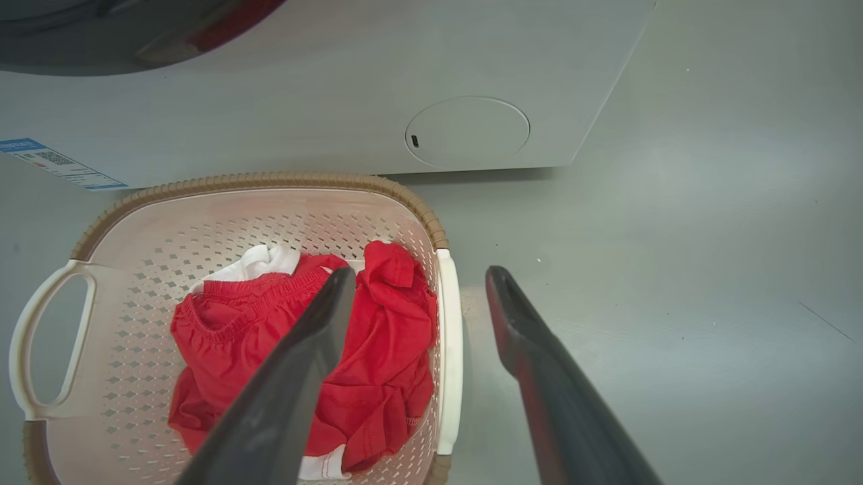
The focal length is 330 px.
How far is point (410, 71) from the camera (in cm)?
23.5
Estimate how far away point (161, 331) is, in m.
0.296
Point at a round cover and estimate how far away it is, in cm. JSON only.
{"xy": [467, 132], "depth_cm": 29.1}
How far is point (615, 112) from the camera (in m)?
0.368
